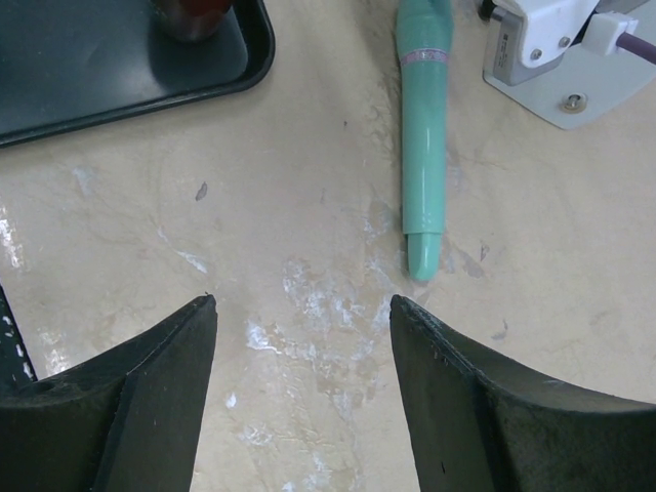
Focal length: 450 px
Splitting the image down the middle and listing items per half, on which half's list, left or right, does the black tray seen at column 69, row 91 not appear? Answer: right
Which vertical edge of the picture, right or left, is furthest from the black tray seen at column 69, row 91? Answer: right
